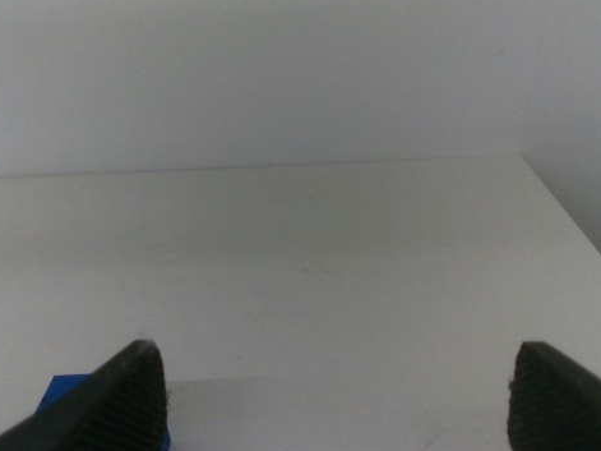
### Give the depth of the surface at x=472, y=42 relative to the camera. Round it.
24 inches

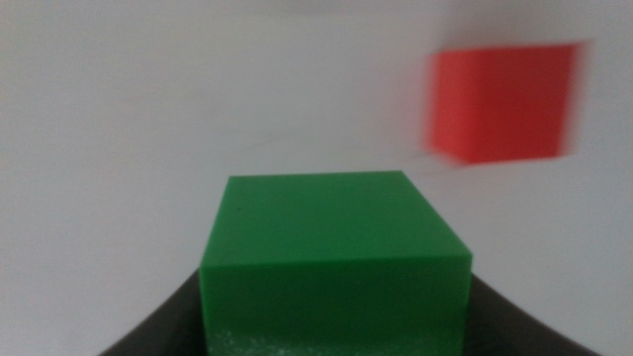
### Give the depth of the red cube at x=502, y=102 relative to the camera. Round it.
7 inches

